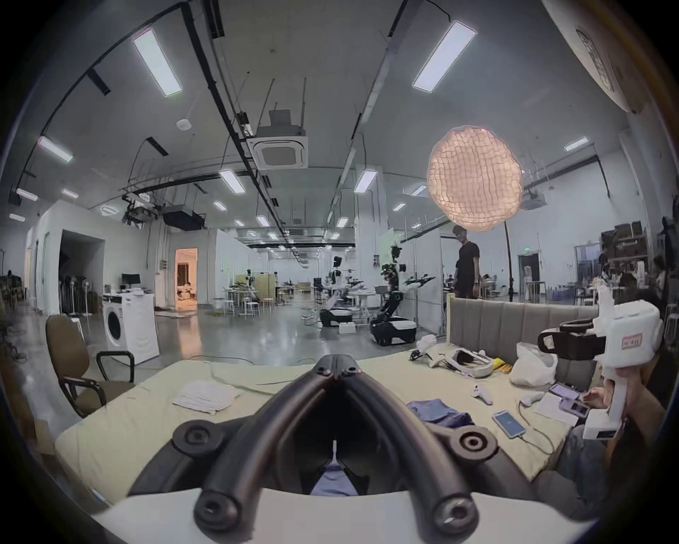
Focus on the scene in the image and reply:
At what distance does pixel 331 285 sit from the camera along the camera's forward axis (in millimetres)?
4487

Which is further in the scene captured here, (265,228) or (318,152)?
(265,228)

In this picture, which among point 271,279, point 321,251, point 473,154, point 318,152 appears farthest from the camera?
point 321,251

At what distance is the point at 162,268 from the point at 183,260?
905 mm

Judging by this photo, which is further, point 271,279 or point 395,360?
point 271,279

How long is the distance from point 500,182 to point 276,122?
536.4 cm

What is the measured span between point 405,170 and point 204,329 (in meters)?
8.195

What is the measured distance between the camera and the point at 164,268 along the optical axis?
550.4cm

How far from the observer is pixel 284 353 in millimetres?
2652

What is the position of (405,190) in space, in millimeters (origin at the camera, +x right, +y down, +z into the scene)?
(2818, -3565, 7933)

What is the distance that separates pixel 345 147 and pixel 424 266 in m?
4.589

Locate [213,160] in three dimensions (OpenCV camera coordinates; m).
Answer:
(-4.239, -3.734, 5.151)

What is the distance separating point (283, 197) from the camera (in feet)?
27.539

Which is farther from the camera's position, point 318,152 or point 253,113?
point 318,152

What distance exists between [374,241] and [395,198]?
299.7 cm

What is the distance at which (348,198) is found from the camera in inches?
299.14

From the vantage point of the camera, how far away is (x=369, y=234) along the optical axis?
6.732m

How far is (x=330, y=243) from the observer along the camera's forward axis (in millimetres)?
8251

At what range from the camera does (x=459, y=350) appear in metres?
0.960

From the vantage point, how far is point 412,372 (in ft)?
3.192

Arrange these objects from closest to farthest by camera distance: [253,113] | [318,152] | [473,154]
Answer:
[473,154]
[253,113]
[318,152]

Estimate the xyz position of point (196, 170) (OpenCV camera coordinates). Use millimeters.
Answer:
(-5116, -3643, 5343)

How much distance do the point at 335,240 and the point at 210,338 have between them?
644.9cm
